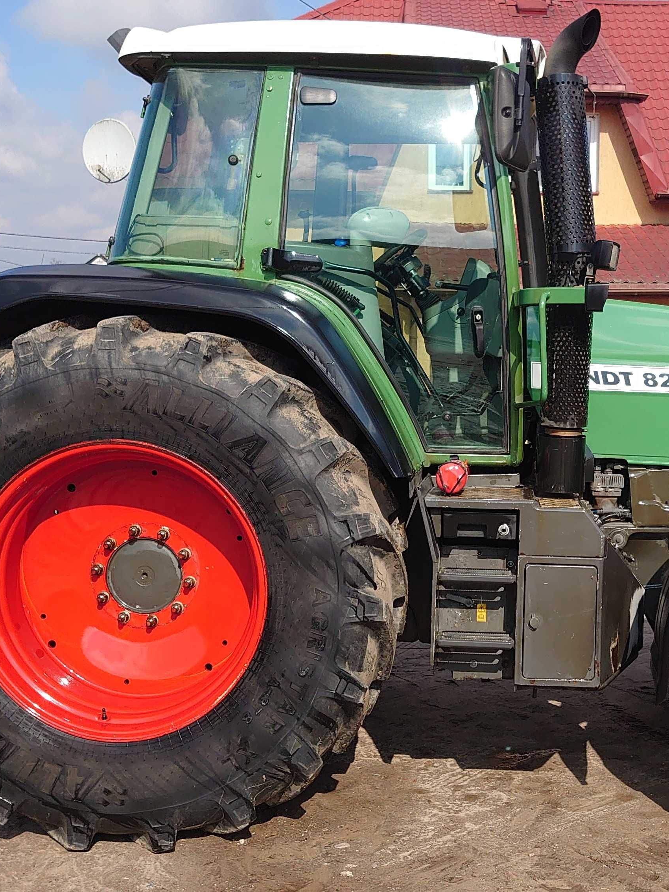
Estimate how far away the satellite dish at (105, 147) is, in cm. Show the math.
Endpoints: (108, 118), (108, 184)
Real size ≈ 25.5 cm
Apparent size = 184 − 118 = 66 px
Focal length ≈ 1060 px
Depth = focal length × real size ÷ apparent size = 1060 × 25.5 ÷ 66 = 409.5 cm
